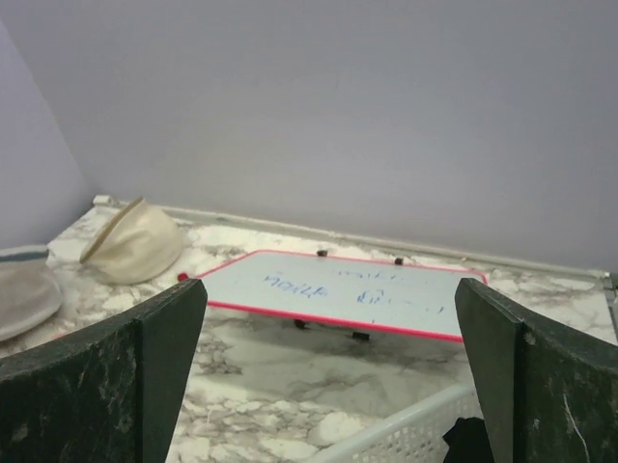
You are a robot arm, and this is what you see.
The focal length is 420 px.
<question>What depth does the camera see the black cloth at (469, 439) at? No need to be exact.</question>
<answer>Around 17 inches.</answer>
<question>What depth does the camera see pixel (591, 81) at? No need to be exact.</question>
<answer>Around 22 inches.</answer>
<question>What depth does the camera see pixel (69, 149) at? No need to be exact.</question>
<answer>Around 39 inches.</answer>
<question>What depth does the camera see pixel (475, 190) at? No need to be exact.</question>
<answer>Around 28 inches.</answer>
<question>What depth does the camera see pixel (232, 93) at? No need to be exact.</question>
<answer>Around 30 inches.</answer>
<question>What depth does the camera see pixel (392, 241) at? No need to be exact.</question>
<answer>Around 33 inches.</answer>
